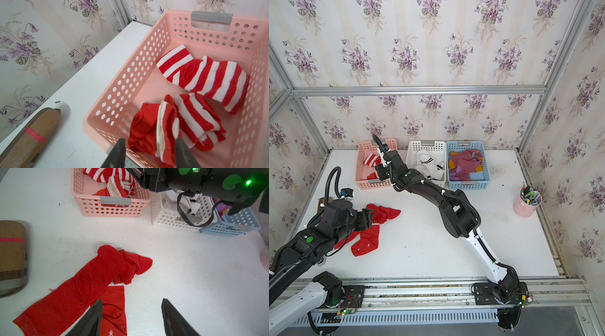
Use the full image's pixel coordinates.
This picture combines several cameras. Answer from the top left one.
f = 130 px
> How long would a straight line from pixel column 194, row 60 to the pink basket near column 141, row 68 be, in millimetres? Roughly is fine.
114mm
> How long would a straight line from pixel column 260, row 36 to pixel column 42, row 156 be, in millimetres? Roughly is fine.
488mm
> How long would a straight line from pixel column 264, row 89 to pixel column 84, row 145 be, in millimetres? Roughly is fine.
316mm
